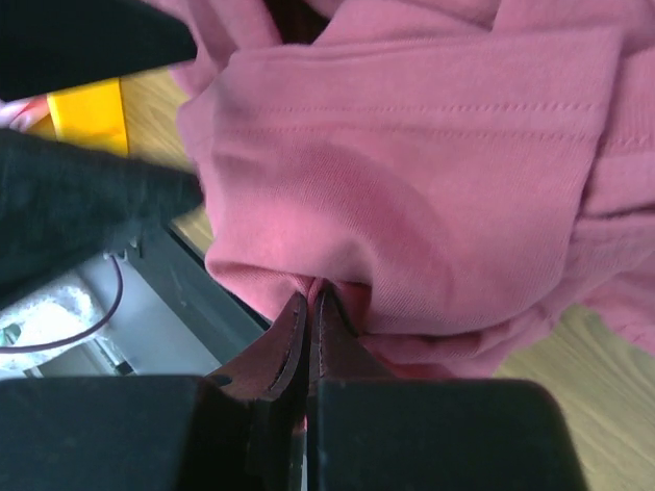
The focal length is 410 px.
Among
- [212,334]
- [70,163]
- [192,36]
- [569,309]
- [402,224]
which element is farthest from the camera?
[212,334]

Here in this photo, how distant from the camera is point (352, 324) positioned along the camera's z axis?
0.13 meters

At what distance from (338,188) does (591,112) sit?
0.06 meters

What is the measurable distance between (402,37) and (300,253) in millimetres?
67

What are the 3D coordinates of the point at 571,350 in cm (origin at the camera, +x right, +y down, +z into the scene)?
(10.9, 4.7, 18.2)

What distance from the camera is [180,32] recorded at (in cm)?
14.5

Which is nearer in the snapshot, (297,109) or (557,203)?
(557,203)

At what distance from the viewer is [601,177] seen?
0.10 m

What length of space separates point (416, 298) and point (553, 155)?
50mm

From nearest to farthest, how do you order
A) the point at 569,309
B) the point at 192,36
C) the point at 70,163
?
the point at 70,163
the point at 192,36
the point at 569,309

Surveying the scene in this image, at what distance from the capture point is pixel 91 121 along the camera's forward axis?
0.35m

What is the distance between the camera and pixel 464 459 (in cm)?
2.9

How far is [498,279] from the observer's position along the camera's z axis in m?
0.11

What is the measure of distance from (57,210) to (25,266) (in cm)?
2.1

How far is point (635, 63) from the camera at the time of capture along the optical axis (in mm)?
89

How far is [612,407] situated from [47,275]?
0.22 meters

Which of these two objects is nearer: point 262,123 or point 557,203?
point 557,203

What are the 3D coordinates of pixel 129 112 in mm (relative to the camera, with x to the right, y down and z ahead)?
(-179, -120, 370)

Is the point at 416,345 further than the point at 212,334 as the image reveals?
No

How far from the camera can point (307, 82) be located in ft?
0.40

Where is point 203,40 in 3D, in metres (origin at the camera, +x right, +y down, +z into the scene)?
(-0.045, -0.075, 0.149)

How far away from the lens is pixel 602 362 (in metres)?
0.17

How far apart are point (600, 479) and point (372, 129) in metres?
0.21
